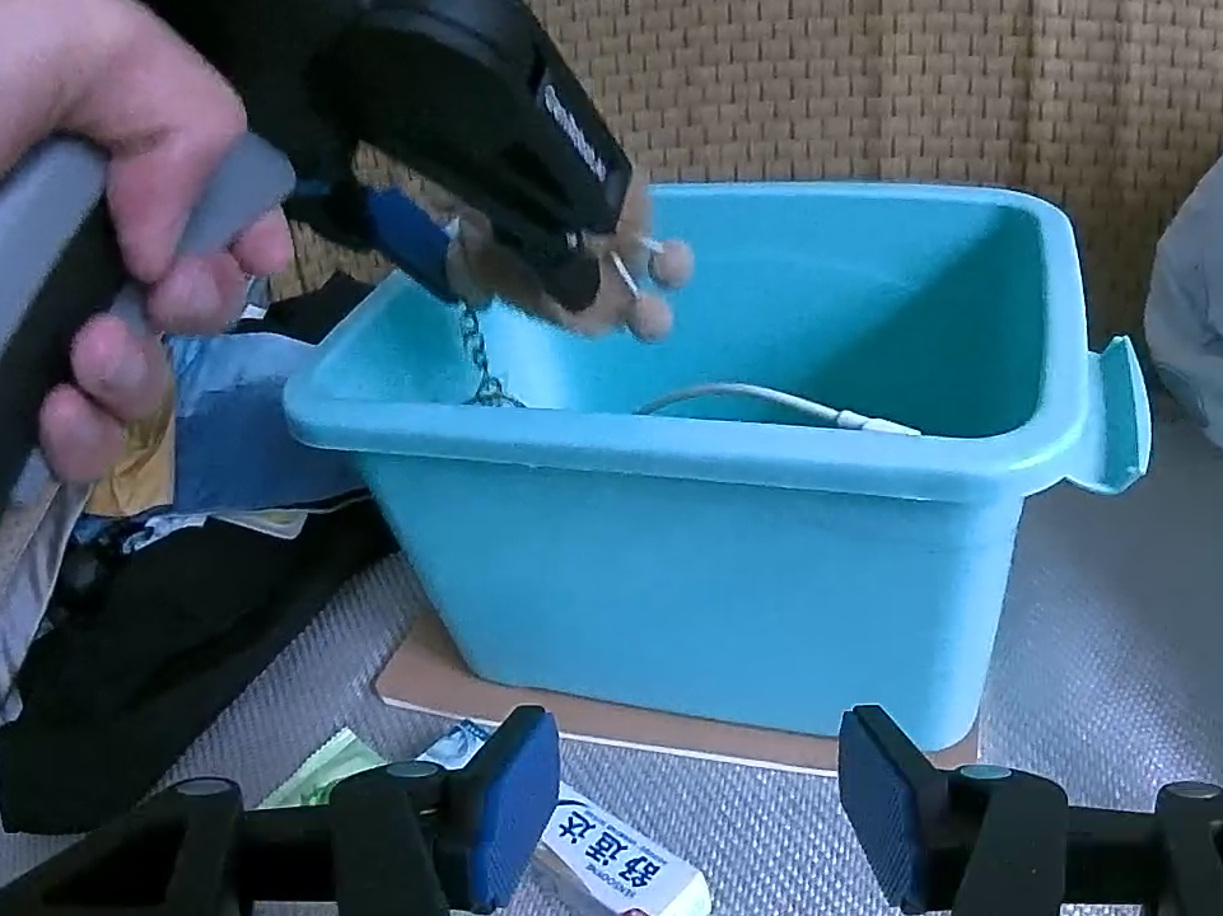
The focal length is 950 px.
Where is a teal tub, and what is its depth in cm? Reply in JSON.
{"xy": [761, 564], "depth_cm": 28.1}
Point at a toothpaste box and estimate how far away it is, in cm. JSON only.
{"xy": [606, 868], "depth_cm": 28.9}
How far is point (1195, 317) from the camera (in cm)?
40.3
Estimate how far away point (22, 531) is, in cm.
39.4
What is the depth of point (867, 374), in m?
0.402
